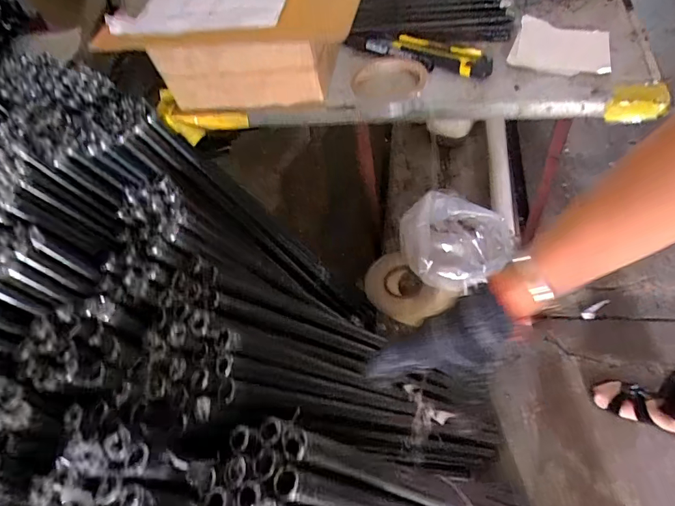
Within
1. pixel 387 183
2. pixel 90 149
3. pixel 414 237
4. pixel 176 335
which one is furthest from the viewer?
pixel 387 183

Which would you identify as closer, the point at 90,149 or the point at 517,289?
the point at 517,289

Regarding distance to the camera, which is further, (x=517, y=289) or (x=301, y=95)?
(x=301, y=95)

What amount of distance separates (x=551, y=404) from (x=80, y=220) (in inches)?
42.56

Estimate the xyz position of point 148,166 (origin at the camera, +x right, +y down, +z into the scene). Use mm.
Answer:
(-244, -112, 576)

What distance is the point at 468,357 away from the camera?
38.5 cm

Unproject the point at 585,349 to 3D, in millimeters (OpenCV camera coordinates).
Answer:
(646, 251, 1102)

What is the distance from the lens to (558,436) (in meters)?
1.033

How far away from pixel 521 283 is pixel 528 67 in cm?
29.0

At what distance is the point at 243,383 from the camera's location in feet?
1.585

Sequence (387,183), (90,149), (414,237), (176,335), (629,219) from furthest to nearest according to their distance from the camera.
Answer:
(387,183)
(414,237)
(90,149)
(176,335)
(629,219)

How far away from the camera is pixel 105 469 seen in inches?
14.90

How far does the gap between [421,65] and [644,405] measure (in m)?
0.942

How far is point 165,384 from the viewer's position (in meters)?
0.453

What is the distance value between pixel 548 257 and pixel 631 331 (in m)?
0.976

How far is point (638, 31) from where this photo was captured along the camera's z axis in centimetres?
49.8

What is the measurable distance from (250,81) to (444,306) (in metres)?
0.629

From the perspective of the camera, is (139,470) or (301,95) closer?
(139,470)

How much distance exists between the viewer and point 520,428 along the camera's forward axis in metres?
1.055

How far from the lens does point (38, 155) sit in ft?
1.818

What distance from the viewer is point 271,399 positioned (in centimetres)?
50.2

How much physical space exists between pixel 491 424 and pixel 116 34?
1.083 meters

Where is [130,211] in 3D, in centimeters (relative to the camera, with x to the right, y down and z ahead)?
(-27.4, -5.6, 59.2)
